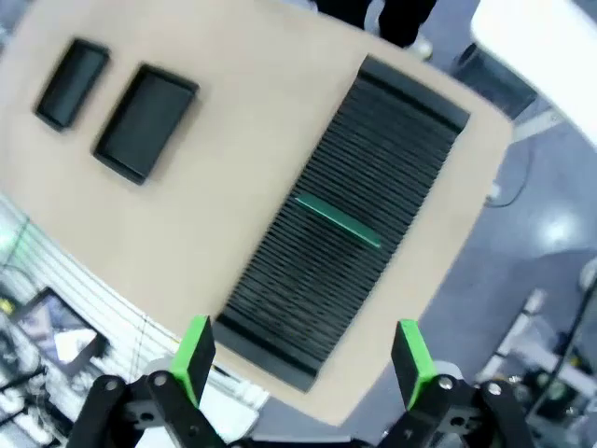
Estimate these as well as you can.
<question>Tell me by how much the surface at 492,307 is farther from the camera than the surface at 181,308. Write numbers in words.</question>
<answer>eighty-three centimetres</answer>
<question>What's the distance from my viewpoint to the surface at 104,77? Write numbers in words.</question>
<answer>fifty-two centimetres</answer>
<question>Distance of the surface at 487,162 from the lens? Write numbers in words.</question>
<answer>forty-seven centimetres</answer>
